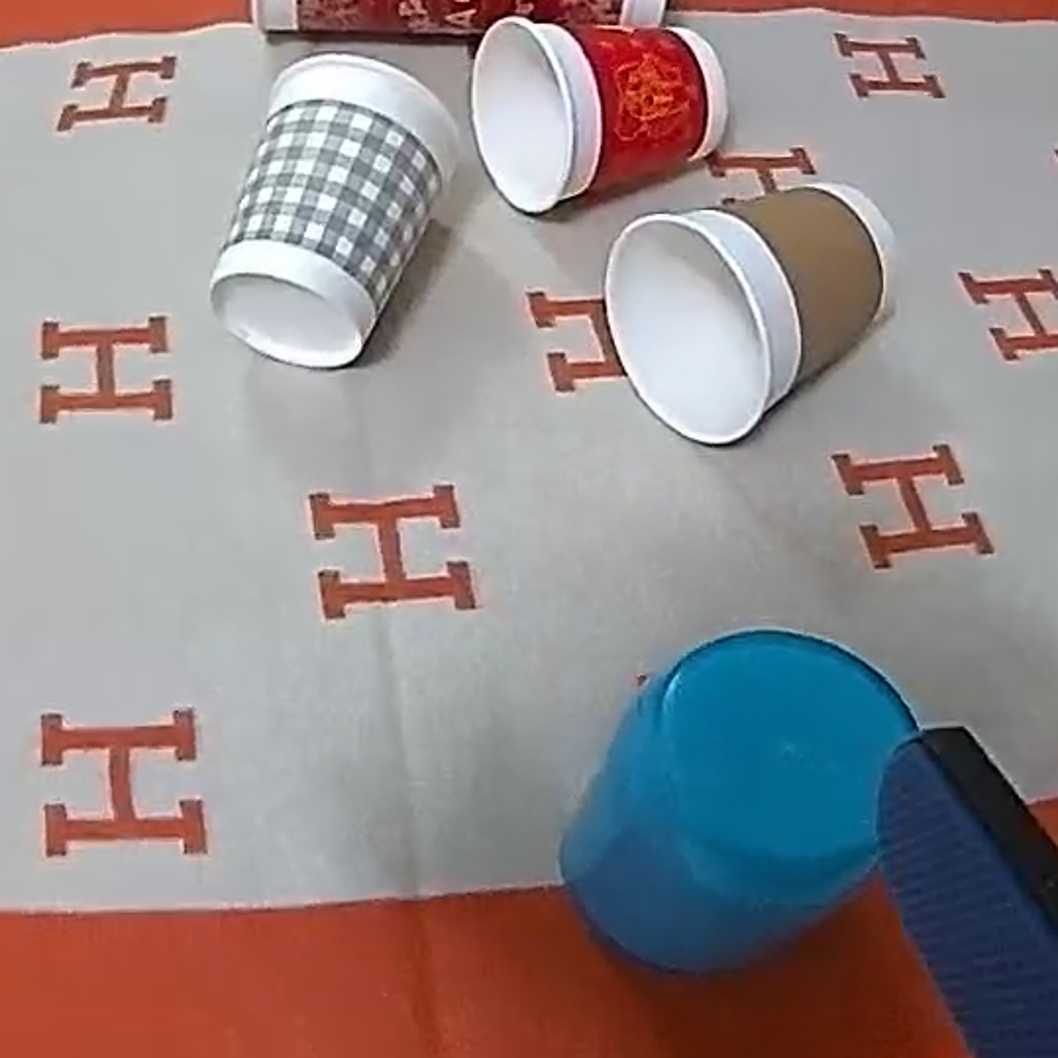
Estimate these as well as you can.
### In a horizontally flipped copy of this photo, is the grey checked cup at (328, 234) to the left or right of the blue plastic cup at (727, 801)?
Right

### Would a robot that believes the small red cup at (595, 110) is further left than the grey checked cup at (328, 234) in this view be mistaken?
Yes

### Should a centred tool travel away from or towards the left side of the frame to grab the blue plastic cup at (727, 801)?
Away from

